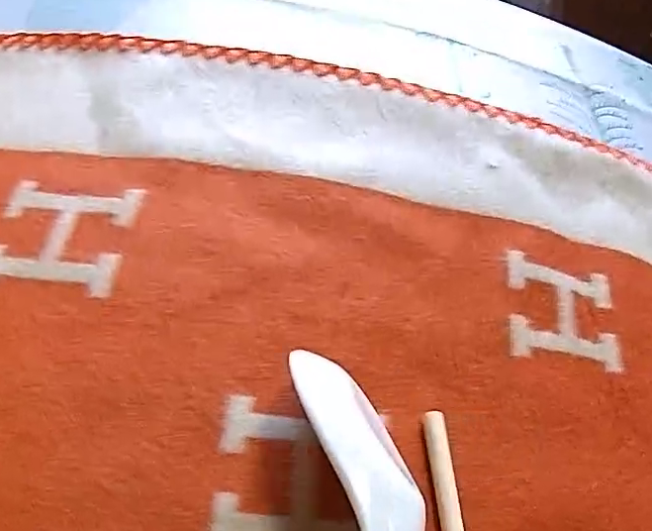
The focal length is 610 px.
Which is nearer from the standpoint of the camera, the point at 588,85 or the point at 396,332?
the point at 396,332

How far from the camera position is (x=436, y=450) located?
6.26 inches

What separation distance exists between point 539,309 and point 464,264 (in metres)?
0.03

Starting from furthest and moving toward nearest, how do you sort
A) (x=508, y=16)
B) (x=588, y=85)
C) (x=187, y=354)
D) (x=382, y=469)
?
(x=508, y=16), (x=588, y=85), (x=187, y=354), (x=382, y=469)

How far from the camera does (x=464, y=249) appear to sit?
8.36 inches

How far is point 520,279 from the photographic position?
21.0cm

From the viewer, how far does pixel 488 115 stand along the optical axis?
26.7 centimetres

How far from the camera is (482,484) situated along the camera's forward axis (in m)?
0.16

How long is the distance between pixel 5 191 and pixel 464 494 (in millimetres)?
177

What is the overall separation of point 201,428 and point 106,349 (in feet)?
0.12

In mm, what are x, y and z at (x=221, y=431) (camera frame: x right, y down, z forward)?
(-28, 43, 154)

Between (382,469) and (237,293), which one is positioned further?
(237,293)

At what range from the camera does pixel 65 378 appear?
0.505 ft

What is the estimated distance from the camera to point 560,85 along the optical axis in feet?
1.03

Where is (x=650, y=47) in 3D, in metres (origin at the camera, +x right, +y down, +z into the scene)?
(0.600, -0.460, 1.014)

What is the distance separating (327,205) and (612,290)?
11.4 cm

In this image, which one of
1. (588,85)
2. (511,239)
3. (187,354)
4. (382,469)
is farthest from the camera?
(588,85)

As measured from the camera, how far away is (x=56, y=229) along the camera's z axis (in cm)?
18.3

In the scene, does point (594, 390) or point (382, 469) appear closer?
point (382, 469)

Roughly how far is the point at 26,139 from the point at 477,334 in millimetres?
175

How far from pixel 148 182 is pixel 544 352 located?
14.5 cm

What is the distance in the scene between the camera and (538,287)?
0.21 metres

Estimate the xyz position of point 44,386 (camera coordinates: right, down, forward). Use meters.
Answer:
(-0.077, 0.029, 0.151)
